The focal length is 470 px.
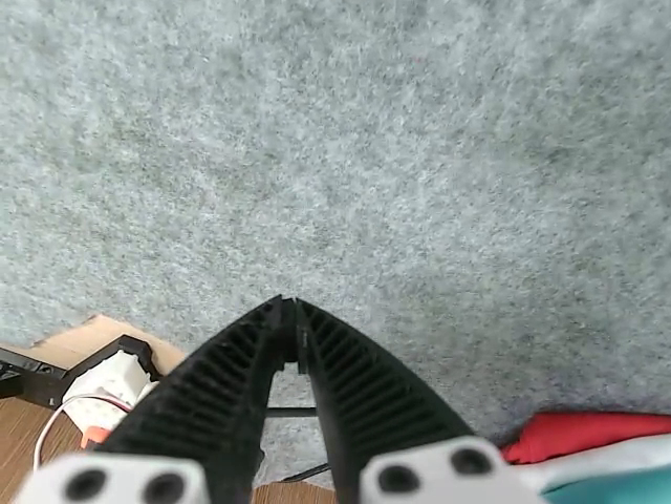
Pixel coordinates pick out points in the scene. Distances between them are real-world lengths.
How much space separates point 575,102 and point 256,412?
5.35 inches

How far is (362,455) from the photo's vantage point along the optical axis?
0.082m

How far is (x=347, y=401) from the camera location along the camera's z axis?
95 mm

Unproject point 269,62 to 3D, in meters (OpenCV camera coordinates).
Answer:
(-0.020, -0.062, 0.163)

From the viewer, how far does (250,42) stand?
16.0 cm

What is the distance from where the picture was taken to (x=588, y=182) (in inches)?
6.68

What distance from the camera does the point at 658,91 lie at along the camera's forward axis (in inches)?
5.83

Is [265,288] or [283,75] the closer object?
[283,75]

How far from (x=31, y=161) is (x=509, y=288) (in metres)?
0.210

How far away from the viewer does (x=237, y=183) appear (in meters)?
0.194

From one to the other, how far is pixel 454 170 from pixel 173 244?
0.421 feet

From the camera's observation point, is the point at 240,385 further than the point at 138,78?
No

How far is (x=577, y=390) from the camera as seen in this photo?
23.2 cm

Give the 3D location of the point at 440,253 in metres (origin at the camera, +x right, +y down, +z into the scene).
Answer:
(0.047, 0.004, 0.198)

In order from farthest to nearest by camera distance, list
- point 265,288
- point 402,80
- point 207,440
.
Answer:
point 265,288 → point 402,80 → point 207,440

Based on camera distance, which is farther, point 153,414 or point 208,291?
point 208,291

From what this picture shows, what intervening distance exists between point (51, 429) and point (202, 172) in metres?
0.224

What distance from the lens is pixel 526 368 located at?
22.9cm

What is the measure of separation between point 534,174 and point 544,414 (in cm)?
13.5

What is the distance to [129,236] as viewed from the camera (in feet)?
0.724

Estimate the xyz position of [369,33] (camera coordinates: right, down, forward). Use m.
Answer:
(0.013, -0.067, 0.153)

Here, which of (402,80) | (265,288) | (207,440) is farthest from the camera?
(265,288)
